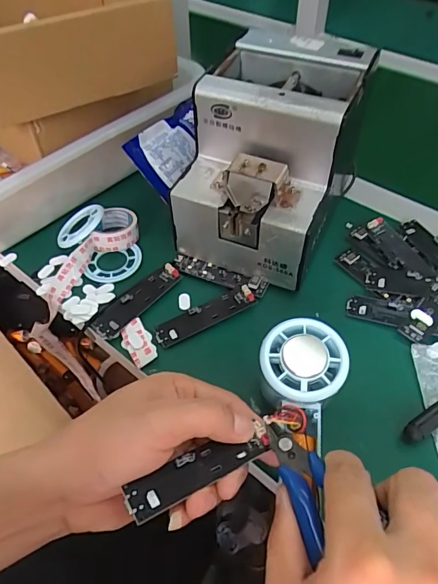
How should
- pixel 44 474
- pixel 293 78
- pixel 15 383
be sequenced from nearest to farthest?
pixel 44 474 → pixel 293 78 → pixel 15 383

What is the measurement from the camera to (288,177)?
1.175ft

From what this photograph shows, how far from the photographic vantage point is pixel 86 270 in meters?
0.42

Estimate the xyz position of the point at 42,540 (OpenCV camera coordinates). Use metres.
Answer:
(-0.105, 0.148, 0.259)

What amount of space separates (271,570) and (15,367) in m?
0.62

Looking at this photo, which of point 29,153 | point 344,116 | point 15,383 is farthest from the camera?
point 15,383

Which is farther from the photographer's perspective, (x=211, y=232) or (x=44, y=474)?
(x=211, y=232)

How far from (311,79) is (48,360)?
1.996 ft

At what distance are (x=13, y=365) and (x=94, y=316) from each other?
1.371 feet

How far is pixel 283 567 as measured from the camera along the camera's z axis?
21.1 cm

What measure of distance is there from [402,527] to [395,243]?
298 mm

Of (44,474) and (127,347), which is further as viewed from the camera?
(127,347)

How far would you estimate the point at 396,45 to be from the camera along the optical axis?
80.6cm

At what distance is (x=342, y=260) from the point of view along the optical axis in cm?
41.8

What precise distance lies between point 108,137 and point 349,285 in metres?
0.27

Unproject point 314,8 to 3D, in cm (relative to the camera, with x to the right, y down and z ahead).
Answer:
(15.3, -45.6, 70.1)

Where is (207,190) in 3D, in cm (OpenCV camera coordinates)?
(-1.0, -8.7, 37.1)

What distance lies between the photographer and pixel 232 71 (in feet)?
1.28

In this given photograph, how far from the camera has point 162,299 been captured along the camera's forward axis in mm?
395

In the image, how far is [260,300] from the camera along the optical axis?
393 mm

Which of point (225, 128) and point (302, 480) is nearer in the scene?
point (302, 480)

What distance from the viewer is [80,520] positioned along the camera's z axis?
0.25 meters

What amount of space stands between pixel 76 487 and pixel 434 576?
174mm
